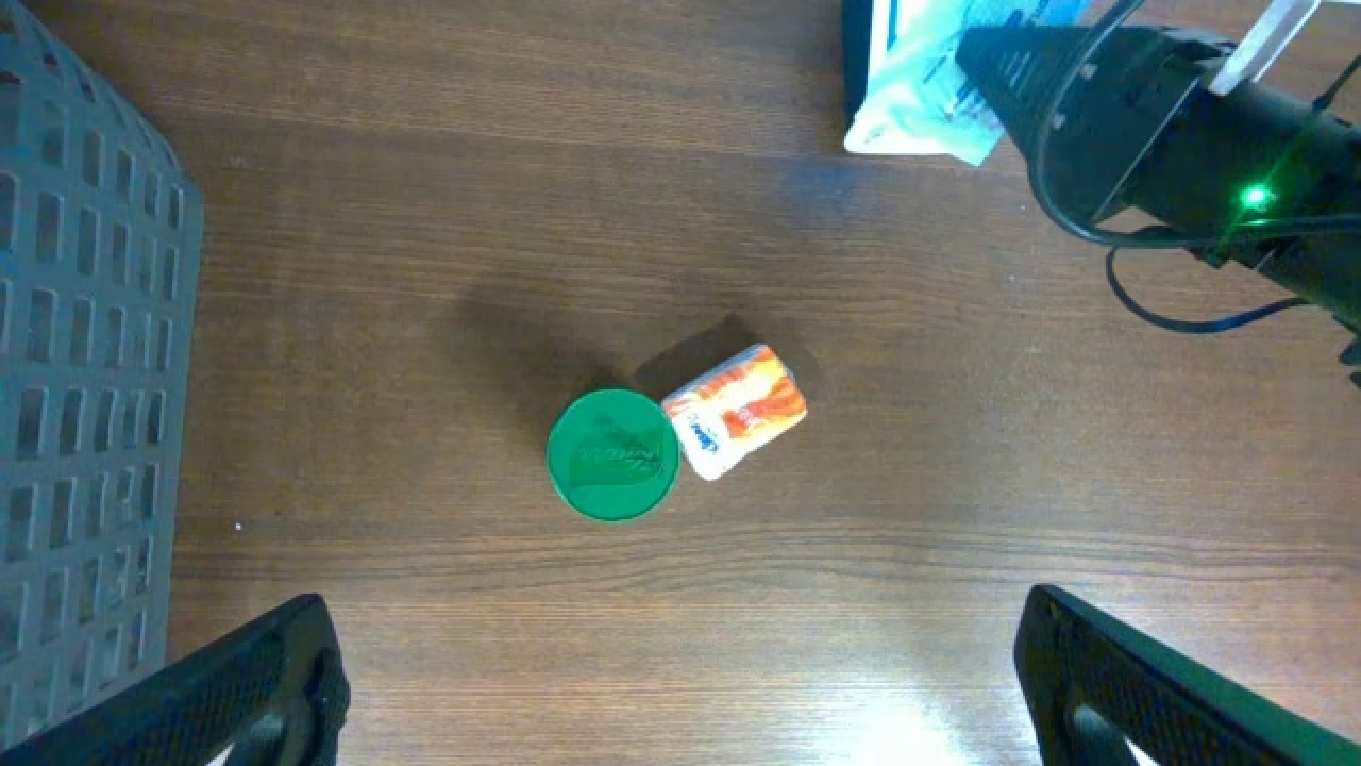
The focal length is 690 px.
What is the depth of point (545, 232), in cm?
42.2
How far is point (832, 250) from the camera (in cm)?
44.8
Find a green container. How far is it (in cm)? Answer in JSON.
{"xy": [611, 439], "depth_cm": 34.0}
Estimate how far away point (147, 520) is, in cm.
34.8
